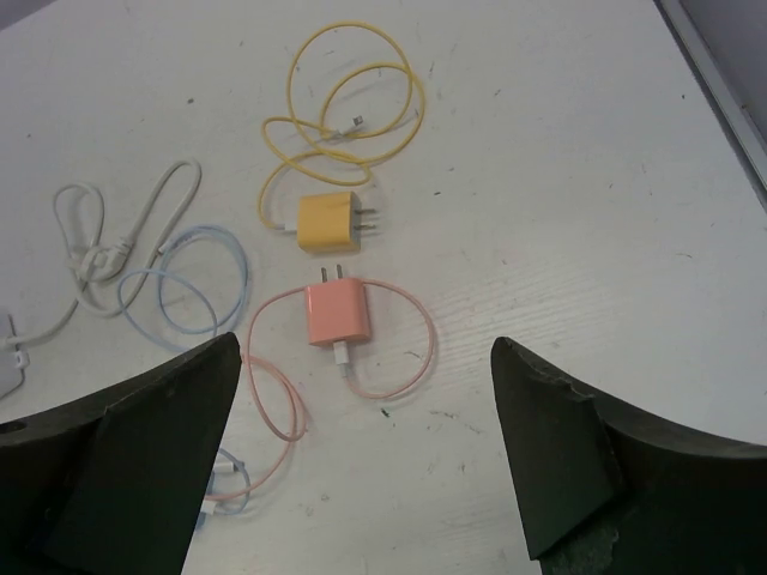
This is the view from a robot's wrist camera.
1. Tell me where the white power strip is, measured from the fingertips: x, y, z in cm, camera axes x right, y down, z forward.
[-33.8, 4.4, 28.3]
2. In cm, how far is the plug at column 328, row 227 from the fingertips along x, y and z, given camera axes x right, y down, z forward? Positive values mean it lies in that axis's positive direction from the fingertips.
[-3.4, -6.6, 19.6]
